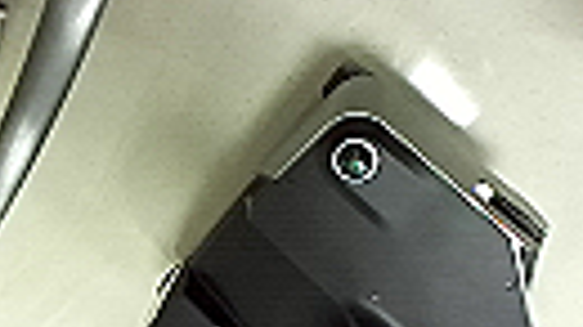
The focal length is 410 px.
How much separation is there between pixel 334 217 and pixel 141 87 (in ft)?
1.738

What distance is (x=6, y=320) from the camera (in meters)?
1.217

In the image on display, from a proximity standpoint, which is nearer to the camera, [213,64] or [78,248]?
[213,64]

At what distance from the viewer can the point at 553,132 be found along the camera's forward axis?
69.1cm

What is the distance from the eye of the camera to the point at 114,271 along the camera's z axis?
3.387ft

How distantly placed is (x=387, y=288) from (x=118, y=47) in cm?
68.2

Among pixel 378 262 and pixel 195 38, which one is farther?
pixel 195 38

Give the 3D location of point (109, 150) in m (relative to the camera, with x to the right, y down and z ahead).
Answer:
(-0.409, -0.030, 0.903)

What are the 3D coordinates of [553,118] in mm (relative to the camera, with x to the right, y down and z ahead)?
(434, -74, 685)

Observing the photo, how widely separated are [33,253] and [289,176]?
0.929 metres

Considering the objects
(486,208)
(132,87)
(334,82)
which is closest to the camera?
(486,208)

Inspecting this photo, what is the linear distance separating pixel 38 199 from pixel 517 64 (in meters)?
1.095

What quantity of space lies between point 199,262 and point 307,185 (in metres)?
0.276

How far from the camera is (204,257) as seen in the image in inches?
26.48

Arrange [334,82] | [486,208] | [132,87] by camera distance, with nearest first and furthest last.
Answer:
[486,208] → [334,82] → [132,87]

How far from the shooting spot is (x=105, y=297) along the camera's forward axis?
1.072m

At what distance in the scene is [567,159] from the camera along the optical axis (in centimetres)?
70.0

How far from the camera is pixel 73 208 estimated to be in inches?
39.03

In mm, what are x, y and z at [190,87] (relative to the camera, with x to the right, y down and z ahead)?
(-201, -152, 807)

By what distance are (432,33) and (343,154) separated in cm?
32.9

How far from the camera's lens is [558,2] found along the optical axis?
63.2 cm

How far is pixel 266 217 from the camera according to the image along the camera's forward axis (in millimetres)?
550

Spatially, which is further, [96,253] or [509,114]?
[96,253]
